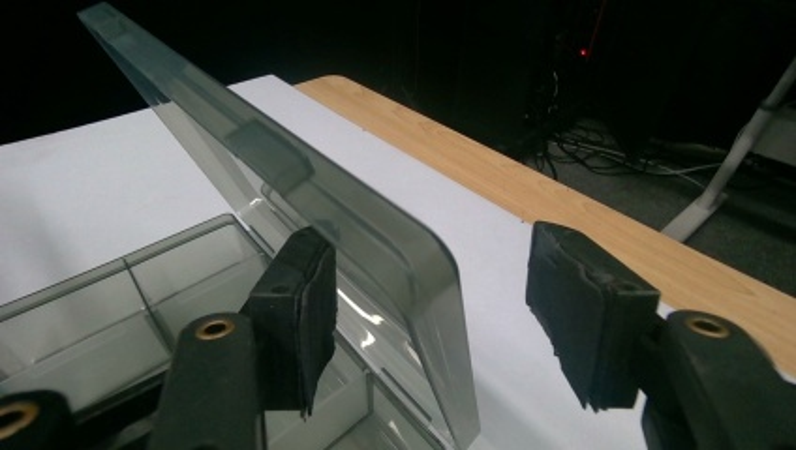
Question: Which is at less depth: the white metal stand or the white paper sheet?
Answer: the white paper sheet

